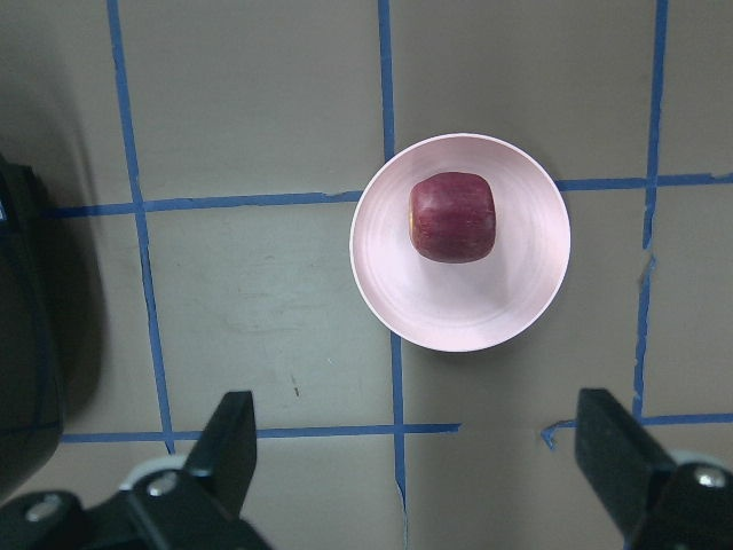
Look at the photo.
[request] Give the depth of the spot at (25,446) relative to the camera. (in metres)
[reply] Around 0.468 metres.
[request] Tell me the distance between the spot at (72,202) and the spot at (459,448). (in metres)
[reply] It comes to 0.451 metres.
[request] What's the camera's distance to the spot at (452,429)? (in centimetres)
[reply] Its depth is about 54.7 centimetres.
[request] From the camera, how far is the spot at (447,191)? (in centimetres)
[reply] The depth is 42.6 centimetres.
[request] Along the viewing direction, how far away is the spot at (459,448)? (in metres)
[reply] The camera is 0.552 metres from the spot at (459,448).
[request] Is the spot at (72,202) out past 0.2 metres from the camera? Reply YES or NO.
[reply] YES
